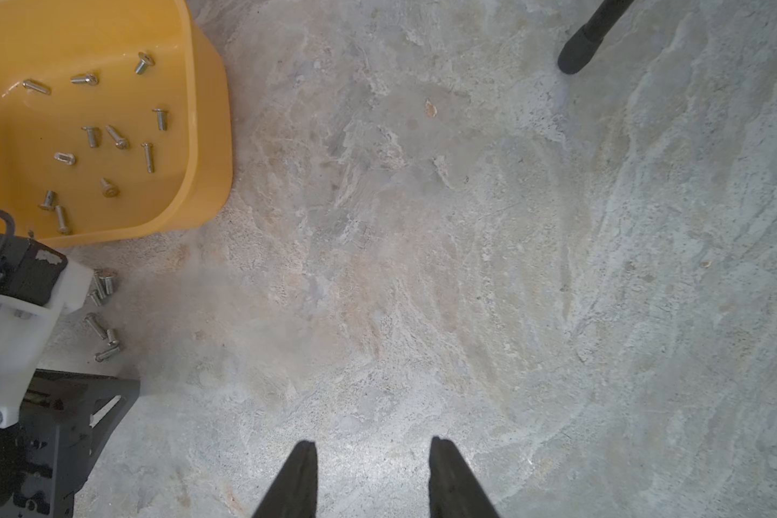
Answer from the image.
Q1. Quick one: lateral offset from the jaws to the storage box located at column 206, row 141?
A. left: 0.110m
B. right: 0.110m
A1. A. left: 0.110m

Q2. How far past the fingertips, in the pointing direction, is the storage box located at column 206, row 141?
A. 0.120m
B. 0.176m
A2. B. 0.176m

